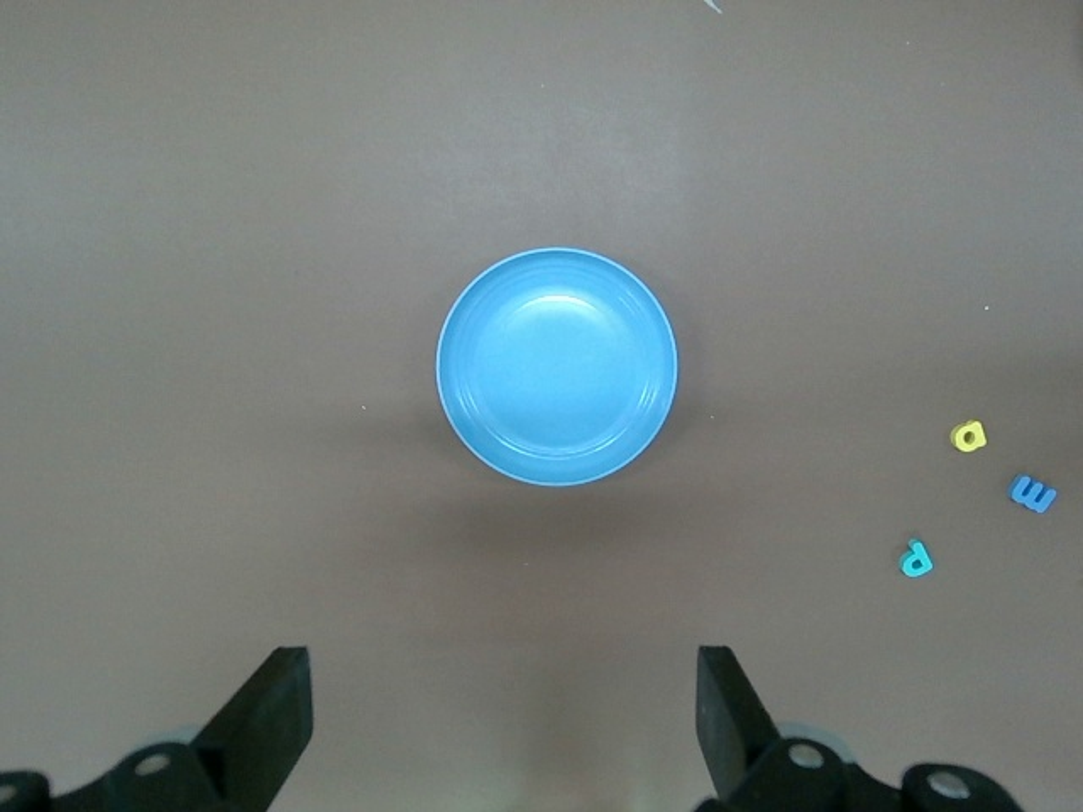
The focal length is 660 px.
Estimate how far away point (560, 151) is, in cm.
52.7
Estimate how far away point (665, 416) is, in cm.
54.5
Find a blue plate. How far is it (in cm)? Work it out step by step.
Position in the image: (559, 347)
Opposite edges: (437, 366), (676, 366)
Size in the image = 676 - 437 = 239 px
Actual size ≈ 19.6 cm
Distance = focal length * actual size / size in the image = 660 * 19.6 / 239 = 54.1 cm
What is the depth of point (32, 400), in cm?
57.0
